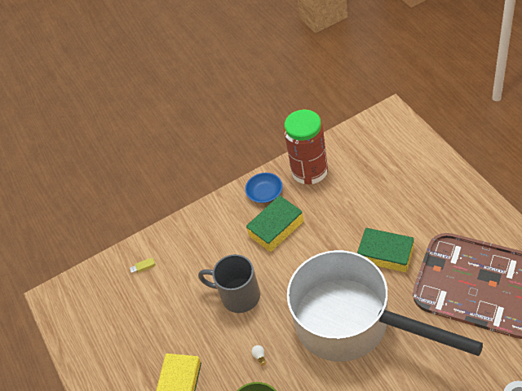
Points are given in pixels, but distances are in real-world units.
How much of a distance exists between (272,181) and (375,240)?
26.7 centimetres

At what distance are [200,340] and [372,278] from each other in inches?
12.98

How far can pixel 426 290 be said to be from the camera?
1.374m

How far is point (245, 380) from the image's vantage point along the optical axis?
1324 millimetres

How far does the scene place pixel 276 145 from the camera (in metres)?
2.499

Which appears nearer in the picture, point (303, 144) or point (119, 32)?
point (303, 144)

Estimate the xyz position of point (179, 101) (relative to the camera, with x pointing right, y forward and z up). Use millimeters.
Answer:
(-289, 2689, 332)

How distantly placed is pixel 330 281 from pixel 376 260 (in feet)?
0.304

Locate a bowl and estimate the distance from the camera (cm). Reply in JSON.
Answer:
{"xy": [263, 187], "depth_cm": 156.9}

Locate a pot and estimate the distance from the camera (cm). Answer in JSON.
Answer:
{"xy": [351, 306], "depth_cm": 137.6}

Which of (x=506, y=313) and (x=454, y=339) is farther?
(x=506, y=313)

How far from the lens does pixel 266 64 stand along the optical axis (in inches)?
107.78

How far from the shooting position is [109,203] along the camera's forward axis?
2454mm

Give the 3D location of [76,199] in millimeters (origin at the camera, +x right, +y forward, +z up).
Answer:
(-601, 2483, -15)

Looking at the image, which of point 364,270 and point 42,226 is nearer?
point 364,270

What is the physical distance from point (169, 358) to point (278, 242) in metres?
0.308

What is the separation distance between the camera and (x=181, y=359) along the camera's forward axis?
1336 mm

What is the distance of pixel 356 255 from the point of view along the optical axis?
133.4cm

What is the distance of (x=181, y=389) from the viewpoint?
130.2cm
